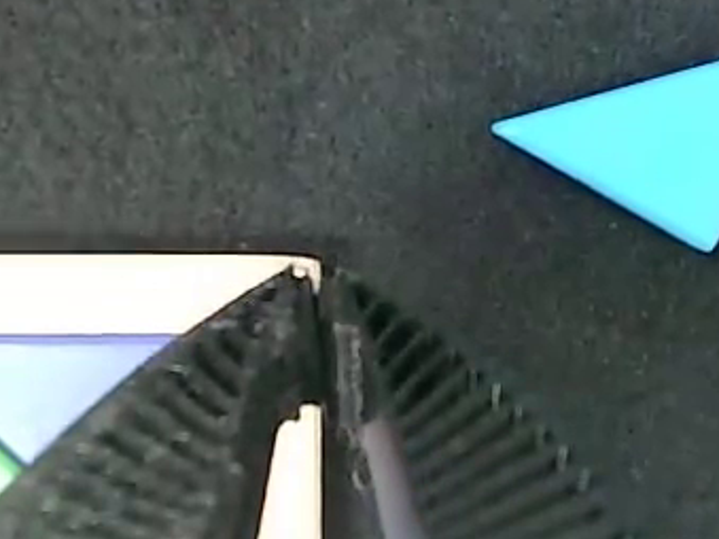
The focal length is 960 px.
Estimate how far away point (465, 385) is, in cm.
10.8
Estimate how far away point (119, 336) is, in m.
0.137
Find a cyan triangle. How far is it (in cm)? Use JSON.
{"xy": [684, 132], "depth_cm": 13.5}
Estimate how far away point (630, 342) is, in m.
0.144
